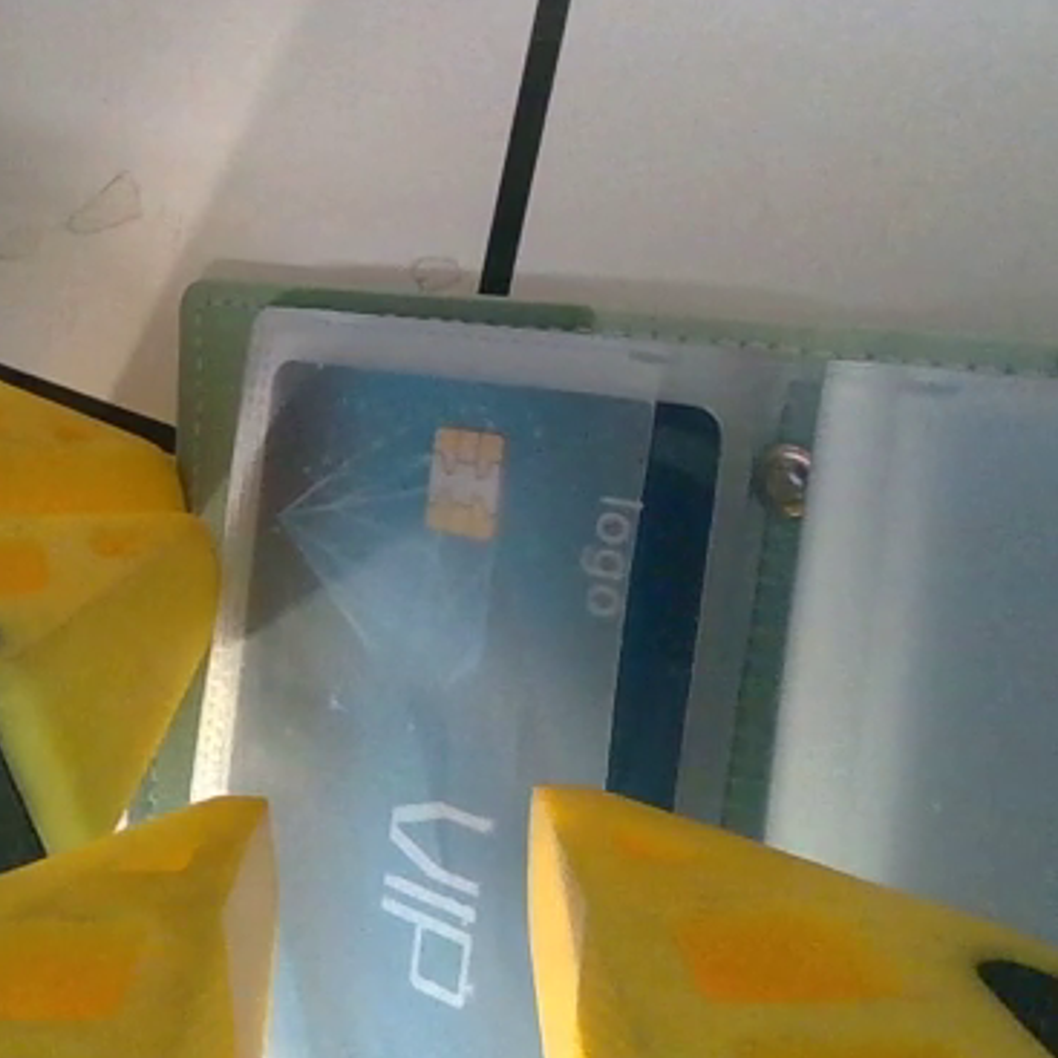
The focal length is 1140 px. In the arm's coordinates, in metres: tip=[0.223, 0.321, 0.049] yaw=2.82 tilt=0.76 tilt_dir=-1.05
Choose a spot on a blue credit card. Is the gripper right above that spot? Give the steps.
Blue credit card: pixel (471, 606)
Spot straight below the gripper: (544, 776)
Offset right in the image ≈ -0.008 m
Offset up in the image ≈ 0.016 m
Image right, in the arm's axes = (cos(yaw), sin(yaw)) = (cos(2.82), sin(2.82)) = (-0.949, 0.316)
Image up, in the arm's axes = (-sin(yaw), cos(yaw)) = (-0.316, -0.949)
Move = offset right × image right + offset up × image up = -0.008 × (-0.949, 0.316) + 0.016 × (-0.316, -0.949) = (0.003, -0.018) m
Goal = tip + move = (0.223, 0.321) + (0.003, -0.018) = (0.226, 0.303) m
Distance to move = √(0.003² + (-0.018)²) = 0.018 m
Lined up (within 0.02 m)? 0.018 < 0.02, so yes
